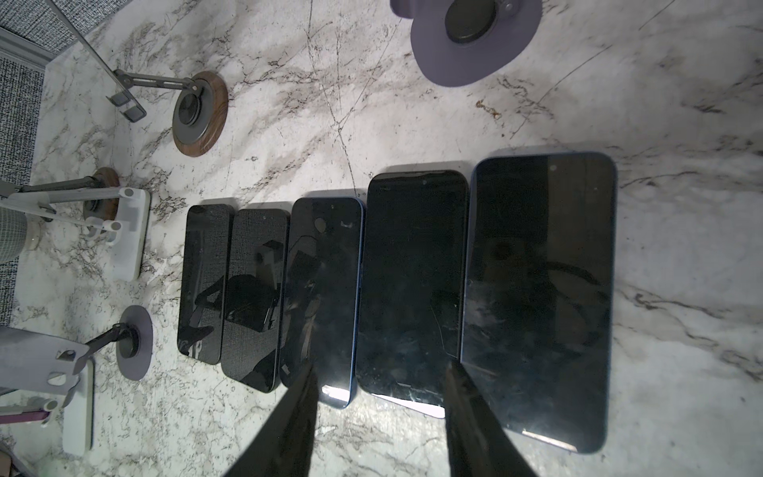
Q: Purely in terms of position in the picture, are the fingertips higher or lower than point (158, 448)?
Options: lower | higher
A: higher
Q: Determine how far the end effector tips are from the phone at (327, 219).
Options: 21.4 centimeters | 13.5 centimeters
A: 13.5 centimeters
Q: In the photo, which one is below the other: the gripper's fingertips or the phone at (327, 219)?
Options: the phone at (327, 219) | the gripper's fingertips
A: the gripper's fingertips
